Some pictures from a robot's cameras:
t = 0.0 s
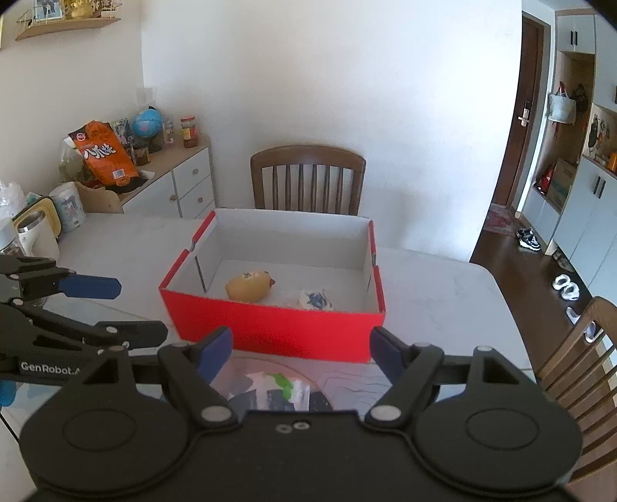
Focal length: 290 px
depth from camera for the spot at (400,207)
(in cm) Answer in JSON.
{"answer_cm": 117.9}
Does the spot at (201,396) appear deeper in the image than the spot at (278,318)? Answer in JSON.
{"answer": false}
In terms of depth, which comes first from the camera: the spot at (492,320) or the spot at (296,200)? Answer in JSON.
{"answer": "spot at (492,320)"}
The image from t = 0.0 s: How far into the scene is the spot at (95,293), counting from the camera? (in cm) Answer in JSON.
{"answer_cm": 18.4}
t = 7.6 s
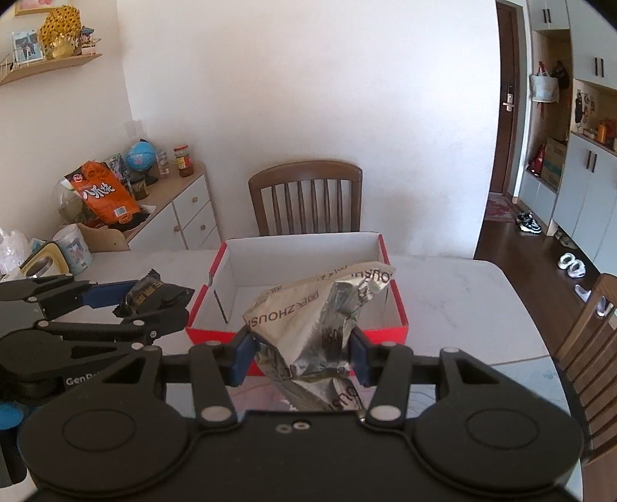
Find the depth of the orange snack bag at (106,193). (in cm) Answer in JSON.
{"answer_cm": 66.0}
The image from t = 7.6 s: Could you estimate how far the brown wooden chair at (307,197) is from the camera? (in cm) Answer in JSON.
{"answer_cm": 117.0}
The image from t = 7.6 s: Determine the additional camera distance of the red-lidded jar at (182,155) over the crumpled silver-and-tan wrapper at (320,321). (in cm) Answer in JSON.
{"answer_cm": 95.5}
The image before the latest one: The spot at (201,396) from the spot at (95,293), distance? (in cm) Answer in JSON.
{"answer_cm": 18.6}
